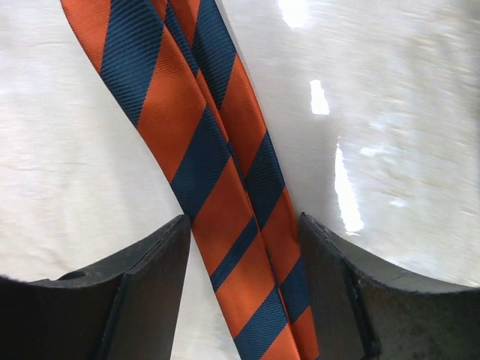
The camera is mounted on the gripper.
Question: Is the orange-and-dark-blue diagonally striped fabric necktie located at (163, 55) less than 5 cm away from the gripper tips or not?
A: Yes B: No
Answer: B

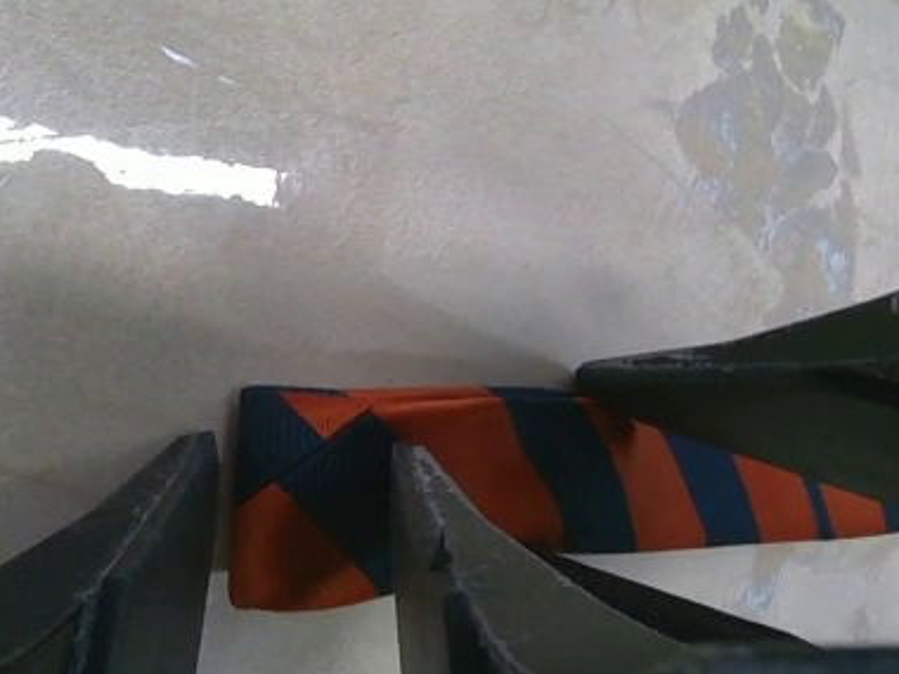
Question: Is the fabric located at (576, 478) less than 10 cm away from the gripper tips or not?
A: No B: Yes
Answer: B

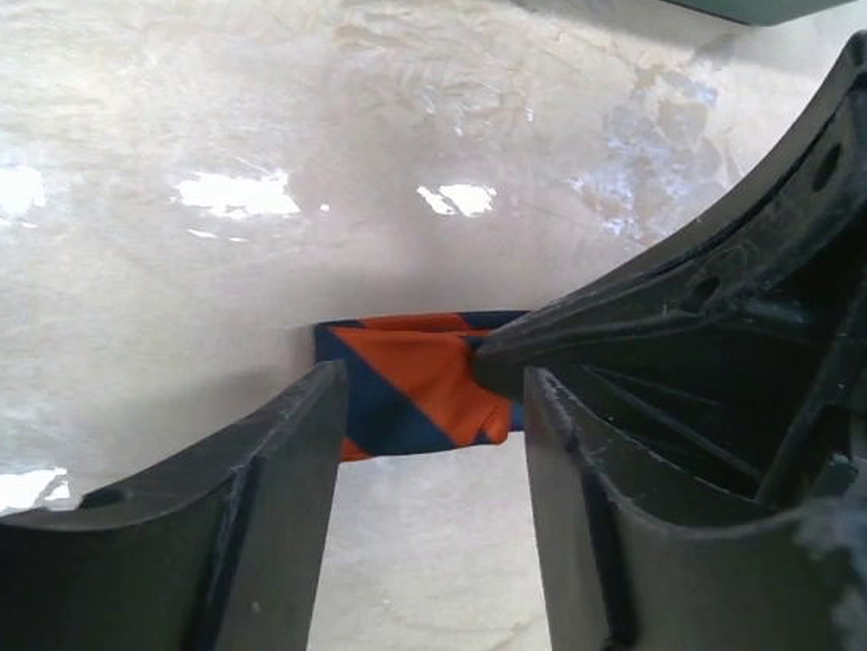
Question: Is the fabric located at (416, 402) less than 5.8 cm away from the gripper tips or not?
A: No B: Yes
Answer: B

